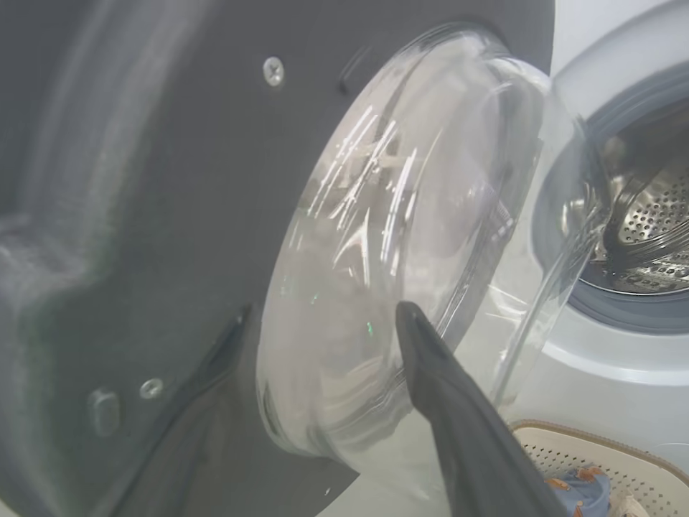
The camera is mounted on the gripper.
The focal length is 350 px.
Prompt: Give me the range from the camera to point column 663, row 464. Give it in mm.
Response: about 478 millimetres

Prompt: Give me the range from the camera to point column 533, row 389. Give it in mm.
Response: about 518 millimetres

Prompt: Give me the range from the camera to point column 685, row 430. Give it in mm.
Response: about 440 millimetres

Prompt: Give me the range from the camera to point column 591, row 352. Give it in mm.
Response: about 453 millimetres

